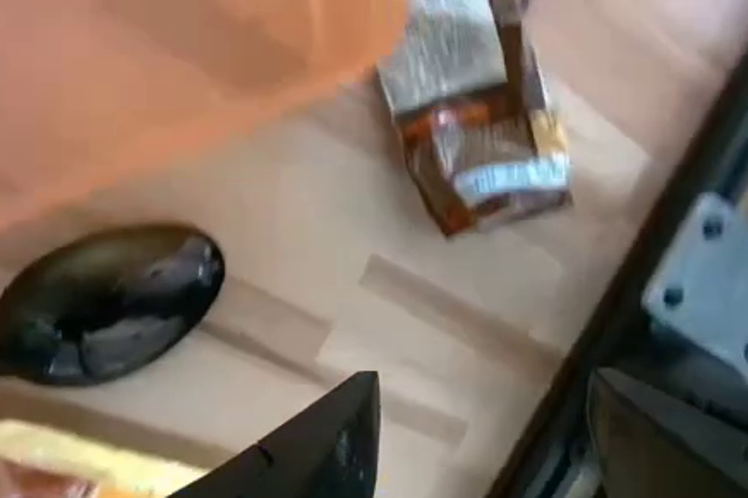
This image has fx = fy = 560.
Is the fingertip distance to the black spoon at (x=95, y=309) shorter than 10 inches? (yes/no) yes
